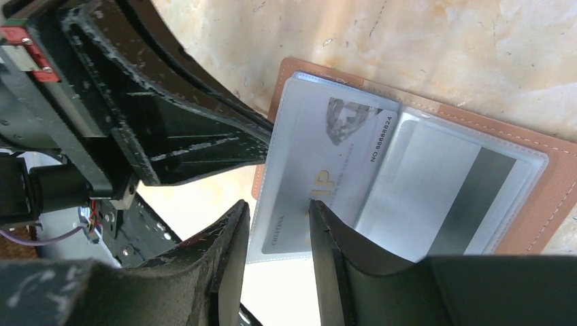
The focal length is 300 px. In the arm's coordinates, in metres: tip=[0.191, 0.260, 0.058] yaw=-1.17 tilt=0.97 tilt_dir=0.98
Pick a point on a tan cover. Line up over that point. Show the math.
Tan cover: pixel (552, 200)
Going straight down, the gripper lands at: (280, 205)
Error right in the image ~ 0.106 m
Error up in the image ~ 0.010 m
Image right, in the arm's axes = (cos(yaw), sin(yaw)) = (cos(-1.17), sin(-1.17)) = (0.390, -0.921)
Image up, in the arm's axes = (-sin(yaw), cos(yaw)) = (0.921, 0.390)
Move = error right * image right + error up * image up = 0.106 * (0.390, -0.921) + 0.010 * (0.921, 0.390) = (0.051, -0.094) m
Goal = tip + move = (0.191, 0.260) + (0.051, -0.094) = (0.242, 0.166) m
Distance to move = sqrt(0.051**2 + (-0.094)**2) = 0.107 m
Lined up before the move (within 0.02 m)? 0.107 >= 0.02, so no
